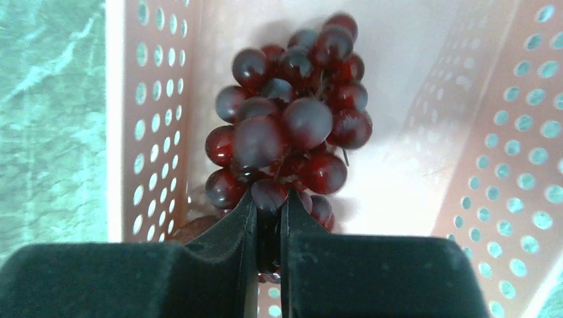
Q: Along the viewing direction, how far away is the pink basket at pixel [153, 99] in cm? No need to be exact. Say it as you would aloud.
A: thirteen centimetres
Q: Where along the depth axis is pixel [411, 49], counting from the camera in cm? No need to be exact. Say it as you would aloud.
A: eighteen centimetres
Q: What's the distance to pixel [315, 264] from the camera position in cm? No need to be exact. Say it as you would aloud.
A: three centimetres
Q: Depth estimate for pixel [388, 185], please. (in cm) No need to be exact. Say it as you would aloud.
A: twenty-one centimetres
